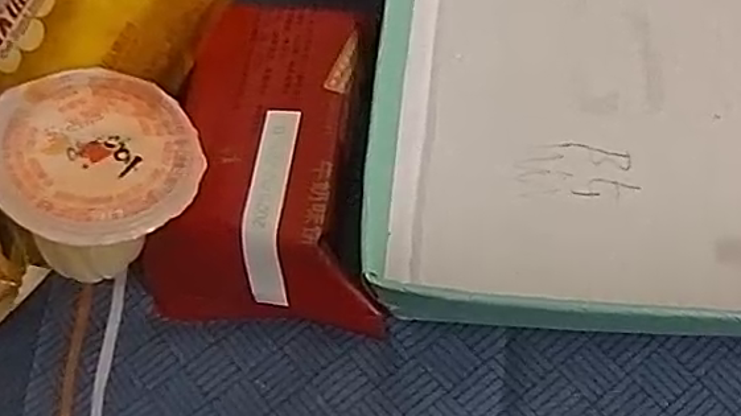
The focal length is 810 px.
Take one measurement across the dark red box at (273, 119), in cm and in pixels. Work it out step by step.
Actual span ≈ 7.4 cm
Edge pixels: (261, 316), (281, 8)
Apparent span = √((281 - 261)² + (316 - 8)²) = 309 px
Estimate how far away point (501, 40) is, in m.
0.205
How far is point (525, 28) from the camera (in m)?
0.205
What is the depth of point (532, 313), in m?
0.157
